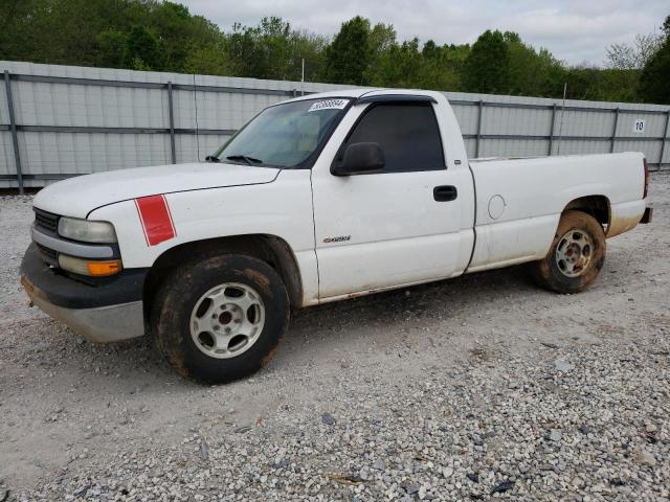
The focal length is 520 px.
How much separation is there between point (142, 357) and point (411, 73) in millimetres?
31838

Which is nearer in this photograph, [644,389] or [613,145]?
[644,389]

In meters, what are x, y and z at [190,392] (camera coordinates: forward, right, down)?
(3.29, -0.91, 0.89)

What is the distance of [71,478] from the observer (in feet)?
8.14

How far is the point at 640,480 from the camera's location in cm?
241

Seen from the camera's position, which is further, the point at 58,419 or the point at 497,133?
the point at 497,133

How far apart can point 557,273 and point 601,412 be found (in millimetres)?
2308

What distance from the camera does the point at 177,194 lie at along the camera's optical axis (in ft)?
9.93

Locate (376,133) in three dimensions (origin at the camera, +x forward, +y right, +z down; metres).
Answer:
(3.86, 0.30, -0.87)

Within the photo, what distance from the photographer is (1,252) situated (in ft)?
21.6

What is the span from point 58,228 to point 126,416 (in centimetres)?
117

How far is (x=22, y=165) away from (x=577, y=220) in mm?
11266

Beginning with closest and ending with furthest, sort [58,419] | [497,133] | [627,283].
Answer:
[58,419] → [627,283] → [497,133]

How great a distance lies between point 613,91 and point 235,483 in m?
45.9

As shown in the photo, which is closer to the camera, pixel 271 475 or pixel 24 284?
pixel 271 475

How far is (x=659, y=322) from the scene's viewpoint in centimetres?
434

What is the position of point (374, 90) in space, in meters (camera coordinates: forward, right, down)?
(4.04, 0.30, -1.24)

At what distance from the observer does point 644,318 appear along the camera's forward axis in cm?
446

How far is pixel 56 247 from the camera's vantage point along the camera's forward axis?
3.03 m

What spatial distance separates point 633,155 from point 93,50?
4490 cm

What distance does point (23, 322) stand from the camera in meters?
4.32

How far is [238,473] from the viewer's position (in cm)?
251

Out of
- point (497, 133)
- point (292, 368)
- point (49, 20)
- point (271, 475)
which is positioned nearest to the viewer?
point (271, 475)
